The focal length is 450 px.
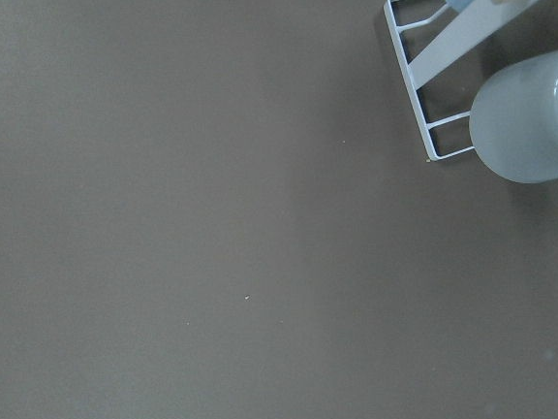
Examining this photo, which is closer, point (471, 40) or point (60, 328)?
point (471, 40)

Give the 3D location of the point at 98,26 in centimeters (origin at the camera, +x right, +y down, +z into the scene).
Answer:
(-14.0, -14.2, 35.6)

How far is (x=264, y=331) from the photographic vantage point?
1.183 feet

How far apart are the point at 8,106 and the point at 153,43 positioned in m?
0.123

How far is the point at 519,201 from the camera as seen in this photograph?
0.360 m

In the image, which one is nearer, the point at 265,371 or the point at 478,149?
the point at 478,149

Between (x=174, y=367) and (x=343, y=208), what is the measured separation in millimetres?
186

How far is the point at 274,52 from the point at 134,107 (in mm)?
118

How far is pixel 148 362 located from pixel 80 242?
0.357 feet

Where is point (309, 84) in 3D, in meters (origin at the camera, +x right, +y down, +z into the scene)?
(0.024, -0.098, 0.357)

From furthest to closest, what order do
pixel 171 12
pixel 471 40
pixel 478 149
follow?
pixel 171 12
pixel 478 149
pixel 471 40

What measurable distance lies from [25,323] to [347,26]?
0.346 m

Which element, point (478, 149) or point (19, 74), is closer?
point (478, 149)

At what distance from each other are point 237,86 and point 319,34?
7.6 cm

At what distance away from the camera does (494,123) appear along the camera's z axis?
0.245 meters

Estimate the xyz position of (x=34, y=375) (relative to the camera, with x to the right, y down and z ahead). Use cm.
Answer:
(-19.5, 13.3, 36.0)

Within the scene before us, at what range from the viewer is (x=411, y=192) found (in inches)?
14.15

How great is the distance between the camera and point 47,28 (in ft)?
1.167

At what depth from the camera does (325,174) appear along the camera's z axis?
1.177 feet

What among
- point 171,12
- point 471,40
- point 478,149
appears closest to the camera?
point 471,40

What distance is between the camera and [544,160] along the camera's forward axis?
0.223 m

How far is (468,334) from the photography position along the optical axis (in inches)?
14.23

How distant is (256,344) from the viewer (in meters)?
0.361
